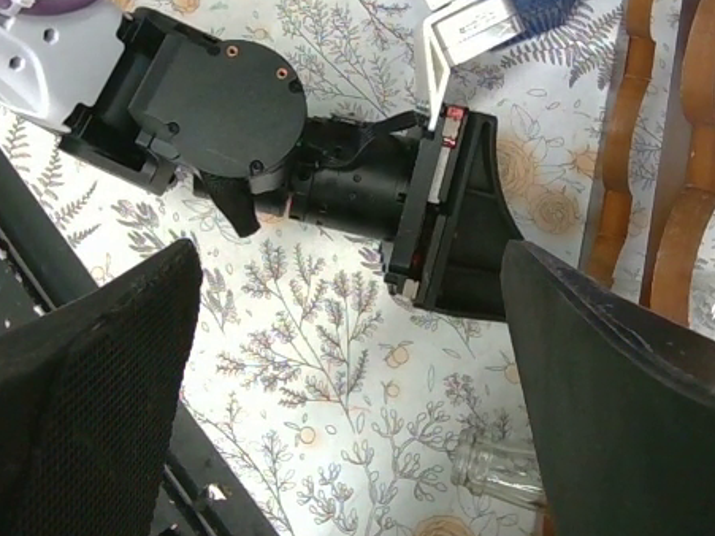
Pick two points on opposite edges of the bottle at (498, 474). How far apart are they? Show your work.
Physical span ~ 2.9 cm
Edges: (494, 497), (506, 441)
Span in pixels = sqrt((506 - 494)**2 + (497 - 441)**2) = 57 px
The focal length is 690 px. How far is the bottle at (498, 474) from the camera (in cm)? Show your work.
Distance from the camera = focal length * physical span / span in pixels = 690 * 2.9 / 57 = 35.1 cm
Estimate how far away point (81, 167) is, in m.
0.438
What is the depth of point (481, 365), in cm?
39.8
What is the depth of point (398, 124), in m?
0.352
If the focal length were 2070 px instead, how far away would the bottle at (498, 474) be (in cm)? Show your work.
Distance from the camera = focal length * physical span / span in pixels = 2070 * 2.9 / 57 = 105.3 cm
